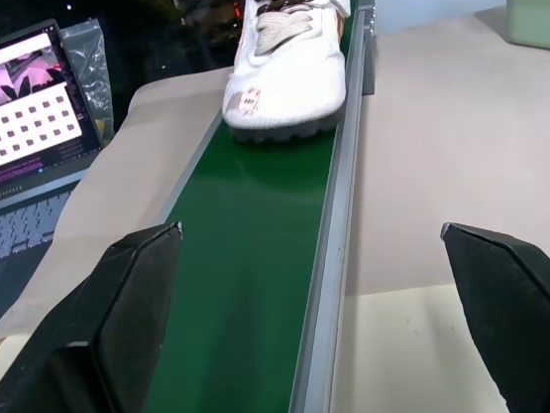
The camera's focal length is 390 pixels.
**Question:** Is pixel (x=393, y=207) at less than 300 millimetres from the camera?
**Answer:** yes

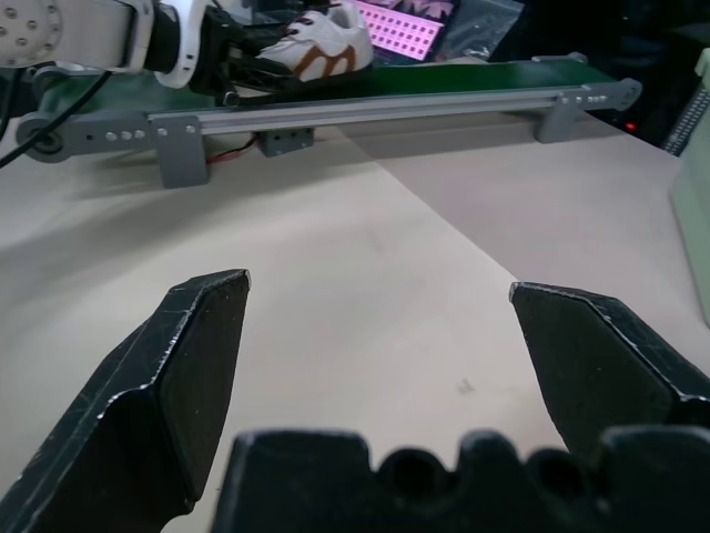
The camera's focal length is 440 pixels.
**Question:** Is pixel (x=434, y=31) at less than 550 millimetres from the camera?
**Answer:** no

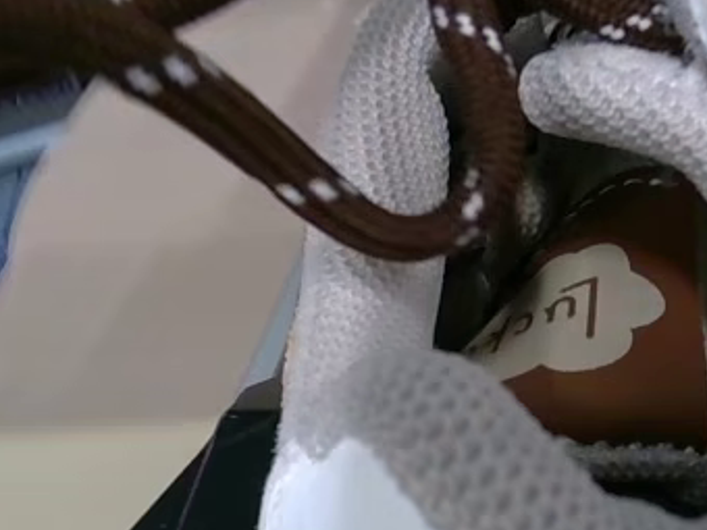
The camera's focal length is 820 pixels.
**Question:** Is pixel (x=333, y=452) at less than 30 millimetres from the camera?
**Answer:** no

